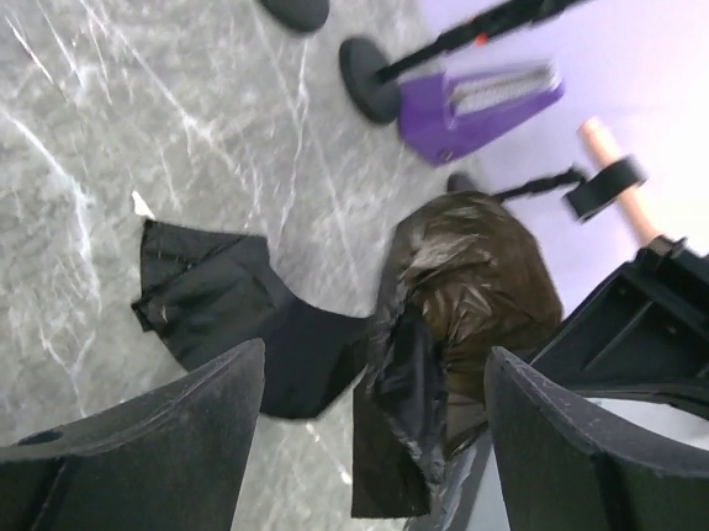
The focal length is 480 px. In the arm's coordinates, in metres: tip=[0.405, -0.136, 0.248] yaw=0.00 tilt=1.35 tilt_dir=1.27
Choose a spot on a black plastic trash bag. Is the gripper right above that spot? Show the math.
Black plastic trash bag: pixel (215, 295)
Where the gripper would land: (70, 397)
Offset right in the image ~ 0.085 m
Offset up in the image ~ 0.087 m
Image right, in the arm's axes = (cos(yaw), sin(yaw)) = (cos(0.00), sin(0.00)) = (1.000, 0.000)
Image up, in the arm's axes = (-sin(yaw), cos(yaw)) = (0.000, 1.000)
Move = offset right * image right + offset up * image up = 0.085 * (1.000, 0.000) + 0.087 * (0.000, 1.000) = (0.085, 0.087) m
Target = tip + move = (0.405, -0.136) + (0.085, 0.087) = (0.490, -0.049) m
Length of the move = sqrt(0.085**2 + 0.087**2) = 0.122 m
Lined up (within 0.02 m)? 0.122 >= 0.02, so no
